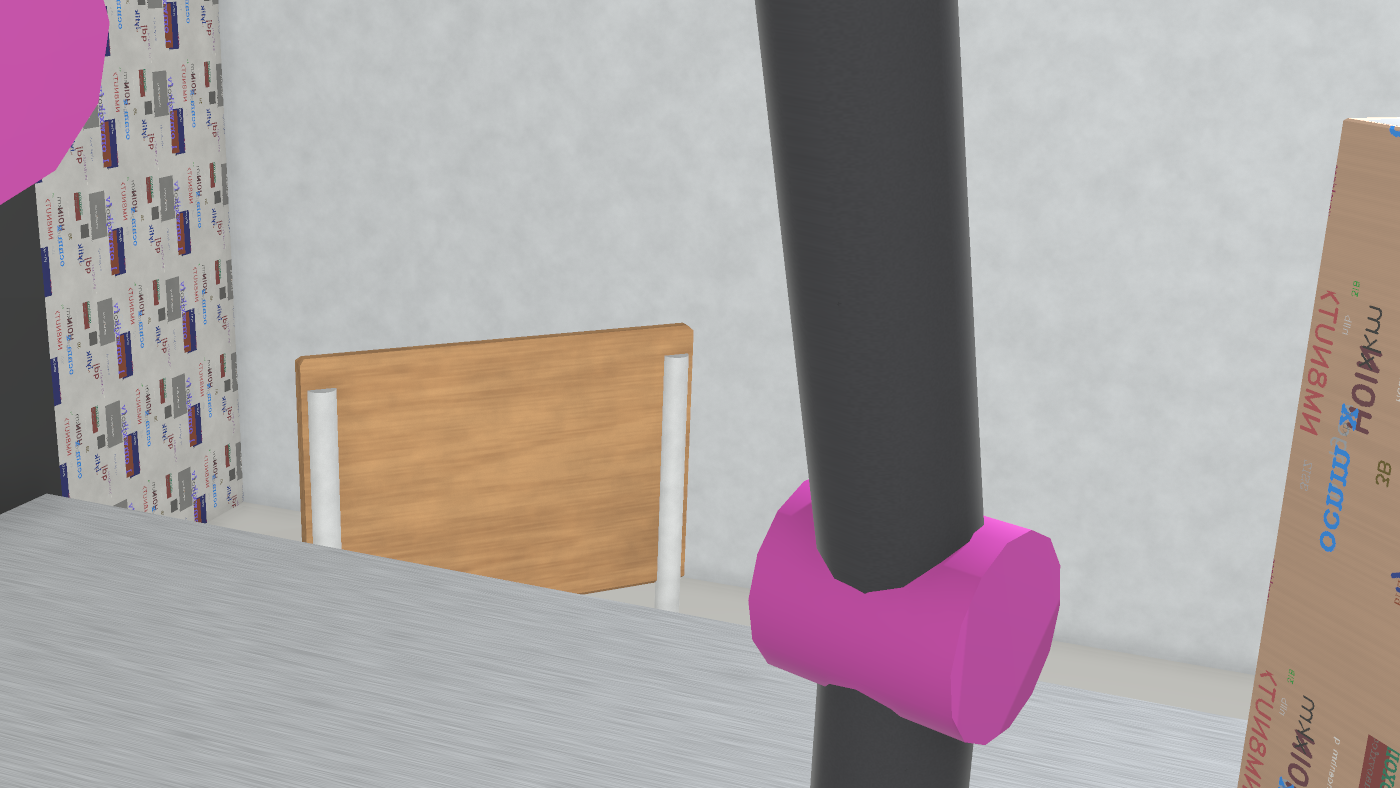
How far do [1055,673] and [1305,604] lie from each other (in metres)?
2.362

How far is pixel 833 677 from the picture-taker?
0.433 metres

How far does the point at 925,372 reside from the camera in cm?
38.2

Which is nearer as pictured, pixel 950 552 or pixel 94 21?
pixel 94 21

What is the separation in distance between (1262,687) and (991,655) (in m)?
0.160

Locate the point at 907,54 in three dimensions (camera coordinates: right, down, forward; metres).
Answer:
(0.046, -0.075, 0.344)

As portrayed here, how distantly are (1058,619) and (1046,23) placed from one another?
1083 millimetres

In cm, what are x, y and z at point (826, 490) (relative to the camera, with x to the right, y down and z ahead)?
(3.3, 2.5, 40.9)

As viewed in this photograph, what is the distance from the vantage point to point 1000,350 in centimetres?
279.7

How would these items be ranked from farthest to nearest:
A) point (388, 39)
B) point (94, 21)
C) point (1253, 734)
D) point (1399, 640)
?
point (388, 39) > point (1253, 734) > point (1399, 640) > point (94, 21)

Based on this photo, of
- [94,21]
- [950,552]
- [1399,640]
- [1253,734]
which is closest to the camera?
[94,21]

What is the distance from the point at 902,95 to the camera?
34.8cm

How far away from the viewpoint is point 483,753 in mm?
639

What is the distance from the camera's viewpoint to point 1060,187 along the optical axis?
8.816ft

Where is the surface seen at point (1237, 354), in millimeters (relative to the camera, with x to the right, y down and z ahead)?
(921, -68, 2669)

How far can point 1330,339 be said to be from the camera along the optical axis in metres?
0.486

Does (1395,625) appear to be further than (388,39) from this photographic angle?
No

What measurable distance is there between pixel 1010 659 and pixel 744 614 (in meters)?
2.567

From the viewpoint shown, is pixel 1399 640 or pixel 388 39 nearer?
pixel 1399 640

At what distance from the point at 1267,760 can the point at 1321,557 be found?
0.257 ft

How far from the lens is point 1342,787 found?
49.7cm

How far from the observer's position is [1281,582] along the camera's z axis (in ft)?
1.688

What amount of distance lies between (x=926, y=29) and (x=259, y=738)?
43.9 cm
